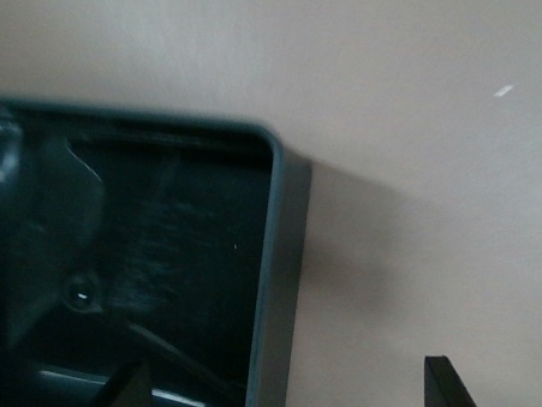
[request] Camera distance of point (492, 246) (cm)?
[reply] About 25.6 cm from the camera.
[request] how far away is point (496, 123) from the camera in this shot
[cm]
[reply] 25.2 cm.
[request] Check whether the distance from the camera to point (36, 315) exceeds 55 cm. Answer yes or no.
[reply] No.
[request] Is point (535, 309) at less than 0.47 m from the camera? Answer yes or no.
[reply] Yes.
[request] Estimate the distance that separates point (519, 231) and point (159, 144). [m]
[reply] 0.226 m or so.
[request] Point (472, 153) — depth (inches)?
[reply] That's 10.1 in.
